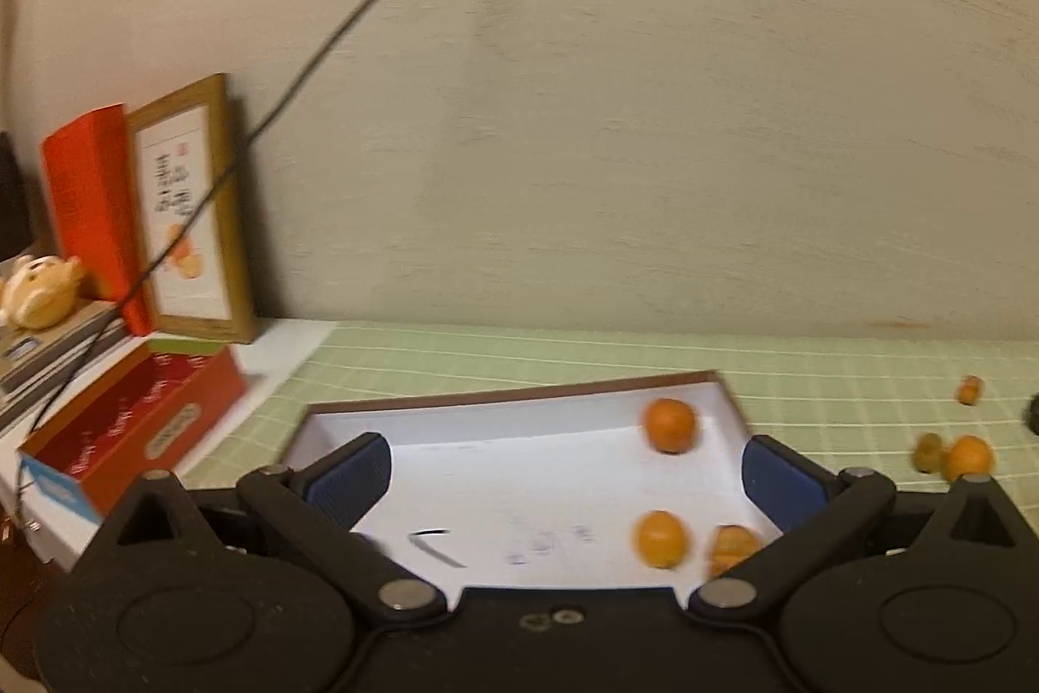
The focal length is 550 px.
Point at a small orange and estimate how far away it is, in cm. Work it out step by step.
Position in the image: (669, 422)
Opposite edges: (669, 398), (669, 453)
Size in the image = 453 - 398 = 55 px
True size ~ 3.9 cm
Distance = focal length * true size / size in the image = 550 * 3.9 / 55 = 39.0 cm
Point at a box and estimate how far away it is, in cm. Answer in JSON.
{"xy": [146, 419], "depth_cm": 36.5}
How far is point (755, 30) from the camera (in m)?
0.428
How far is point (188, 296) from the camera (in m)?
0.629
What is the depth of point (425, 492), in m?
0.369
